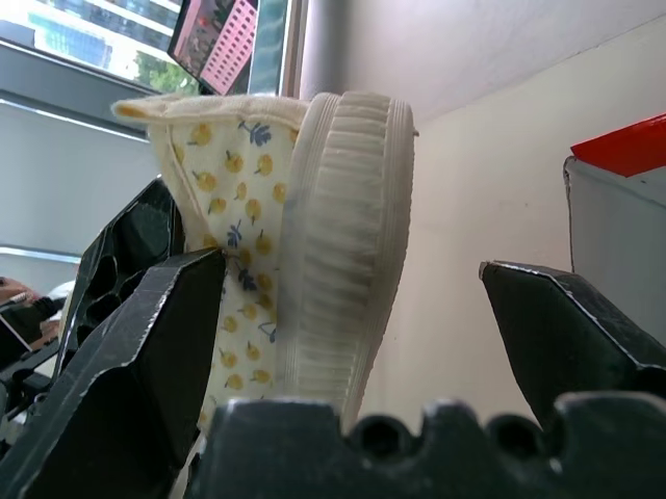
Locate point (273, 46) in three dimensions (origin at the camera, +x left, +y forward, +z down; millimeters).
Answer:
(55, 403, -199)

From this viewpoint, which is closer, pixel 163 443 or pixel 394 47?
pixel 163 443

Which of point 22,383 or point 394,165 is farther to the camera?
point 22,383

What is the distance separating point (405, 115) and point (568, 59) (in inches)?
5.59

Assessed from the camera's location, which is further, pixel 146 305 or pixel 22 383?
pixel 22 383

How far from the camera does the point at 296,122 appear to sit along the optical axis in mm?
102

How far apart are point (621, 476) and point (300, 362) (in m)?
0.07

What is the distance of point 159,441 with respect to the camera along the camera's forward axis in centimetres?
6.4

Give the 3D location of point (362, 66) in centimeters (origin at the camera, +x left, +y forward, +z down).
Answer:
(-2.9, 35.4, -15.8)

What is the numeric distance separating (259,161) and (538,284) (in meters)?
0.07

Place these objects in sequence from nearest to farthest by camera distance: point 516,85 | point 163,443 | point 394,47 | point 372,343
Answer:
point 163,443 → point 372,343 → point 516,85 → point 394,47

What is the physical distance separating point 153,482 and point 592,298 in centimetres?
7.8

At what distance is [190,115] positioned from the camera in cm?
10.8

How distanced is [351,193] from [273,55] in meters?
0.35

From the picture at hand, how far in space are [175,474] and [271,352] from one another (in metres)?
0.04

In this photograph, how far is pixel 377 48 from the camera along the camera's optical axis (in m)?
0.34

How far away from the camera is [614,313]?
0.222 ft

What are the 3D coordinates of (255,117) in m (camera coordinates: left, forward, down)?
(0.019, 0.105, -0.033)

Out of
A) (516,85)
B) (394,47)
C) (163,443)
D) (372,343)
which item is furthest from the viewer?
(394,47)

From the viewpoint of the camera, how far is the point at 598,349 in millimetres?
64

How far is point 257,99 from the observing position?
109 mm

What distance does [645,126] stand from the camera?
104 millimetres

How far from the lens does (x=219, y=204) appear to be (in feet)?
0.34
